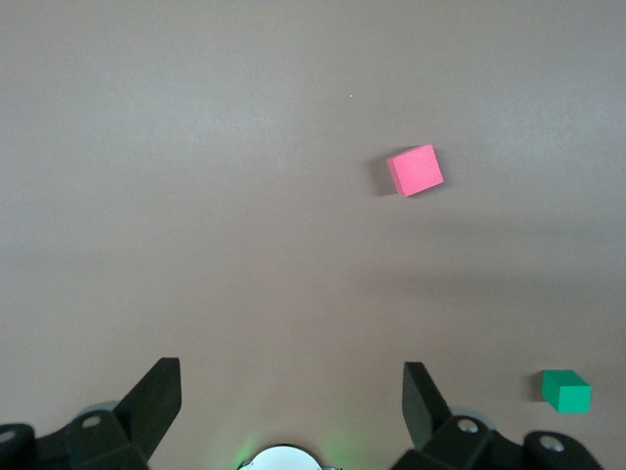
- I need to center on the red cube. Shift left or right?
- Right.
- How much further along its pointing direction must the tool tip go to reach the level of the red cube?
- 39.9 centimetres.
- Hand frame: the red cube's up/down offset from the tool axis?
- 12.8 centimetres up.
